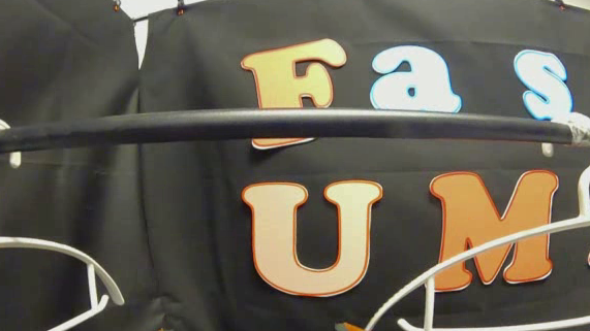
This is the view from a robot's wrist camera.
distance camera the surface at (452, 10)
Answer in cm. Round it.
It's roughly 79cm from the lens.

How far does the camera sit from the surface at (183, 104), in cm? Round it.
Roughly 88cm from the viewpoint.

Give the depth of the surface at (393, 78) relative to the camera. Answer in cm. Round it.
Roughly 79cm.

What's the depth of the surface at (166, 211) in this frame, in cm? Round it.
About 82cm from the camera.

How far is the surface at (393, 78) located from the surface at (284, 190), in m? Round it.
Close to 0.42m.

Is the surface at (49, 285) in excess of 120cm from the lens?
No

